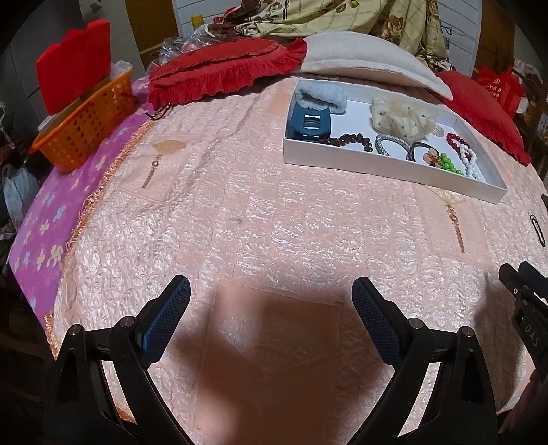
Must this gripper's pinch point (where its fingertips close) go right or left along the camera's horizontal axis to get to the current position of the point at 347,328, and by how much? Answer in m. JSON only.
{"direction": "right", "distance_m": 0.055}

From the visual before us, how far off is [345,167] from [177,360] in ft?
0.79

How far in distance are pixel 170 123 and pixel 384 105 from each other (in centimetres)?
35.4

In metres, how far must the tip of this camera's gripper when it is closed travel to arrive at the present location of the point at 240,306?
0.04

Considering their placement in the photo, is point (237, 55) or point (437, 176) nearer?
point (437, 176)

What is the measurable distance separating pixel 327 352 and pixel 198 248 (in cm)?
13.4

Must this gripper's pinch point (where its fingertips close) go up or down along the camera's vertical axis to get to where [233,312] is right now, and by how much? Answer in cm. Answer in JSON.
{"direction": "down", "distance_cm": 3.0}

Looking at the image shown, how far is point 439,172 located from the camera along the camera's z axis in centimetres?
17.7

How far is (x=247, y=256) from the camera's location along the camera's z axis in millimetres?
170

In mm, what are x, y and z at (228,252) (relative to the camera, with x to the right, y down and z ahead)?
(-35, 23, 174)

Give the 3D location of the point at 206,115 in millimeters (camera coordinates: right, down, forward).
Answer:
(-111, -187, 315)

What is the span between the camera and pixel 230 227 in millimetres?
186

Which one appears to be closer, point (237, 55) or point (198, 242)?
point (198, 242)

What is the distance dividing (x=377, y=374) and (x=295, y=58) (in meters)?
0.52

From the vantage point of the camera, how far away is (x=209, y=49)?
13.56 inches

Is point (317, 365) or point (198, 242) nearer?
point (317, 365)

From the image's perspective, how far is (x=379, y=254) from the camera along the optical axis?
0.16 metres

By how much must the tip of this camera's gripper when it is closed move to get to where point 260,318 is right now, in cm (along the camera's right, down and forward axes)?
(-0.8, 3.3, 1.2)

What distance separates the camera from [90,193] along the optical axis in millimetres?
243

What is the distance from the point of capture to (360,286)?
10.3 cm

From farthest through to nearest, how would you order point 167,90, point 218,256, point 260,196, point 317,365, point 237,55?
point 167,90 > point 237,55 > point 260,196 > point 218,256 > point 317,365

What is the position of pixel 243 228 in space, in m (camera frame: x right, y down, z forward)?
(-0.024, 0.003, 0.185)

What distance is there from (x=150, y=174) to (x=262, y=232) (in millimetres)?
179

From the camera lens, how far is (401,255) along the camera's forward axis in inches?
6.19

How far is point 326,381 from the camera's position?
11.2 centimetres

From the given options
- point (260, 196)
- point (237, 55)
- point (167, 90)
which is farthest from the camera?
point (167, 90)

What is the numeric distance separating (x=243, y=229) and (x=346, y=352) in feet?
0.43
